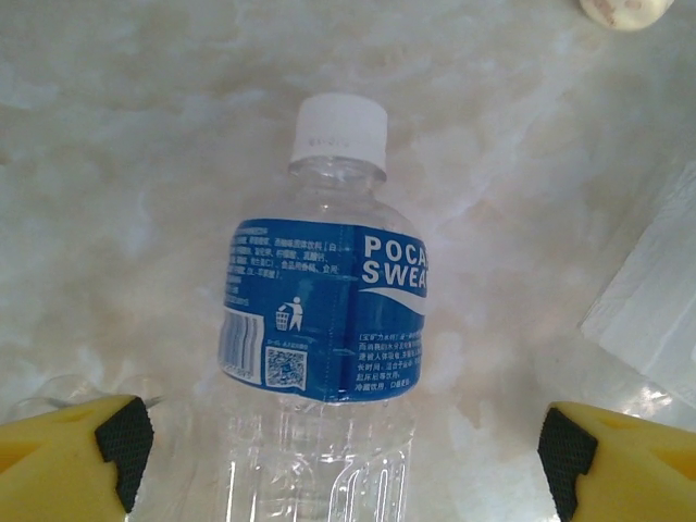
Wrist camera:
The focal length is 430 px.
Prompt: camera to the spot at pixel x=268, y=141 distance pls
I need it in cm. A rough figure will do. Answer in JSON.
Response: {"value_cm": 18}

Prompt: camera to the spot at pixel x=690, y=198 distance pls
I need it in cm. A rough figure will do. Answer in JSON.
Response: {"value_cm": 17}

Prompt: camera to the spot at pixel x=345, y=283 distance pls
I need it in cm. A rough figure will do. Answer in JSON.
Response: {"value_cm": 11}

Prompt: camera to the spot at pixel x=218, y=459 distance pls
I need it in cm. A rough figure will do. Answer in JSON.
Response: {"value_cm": 17}

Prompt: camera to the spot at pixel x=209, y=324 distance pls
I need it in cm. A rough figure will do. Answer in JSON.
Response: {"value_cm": 17}

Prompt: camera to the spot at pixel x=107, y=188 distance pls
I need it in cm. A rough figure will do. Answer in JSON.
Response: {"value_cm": 18}

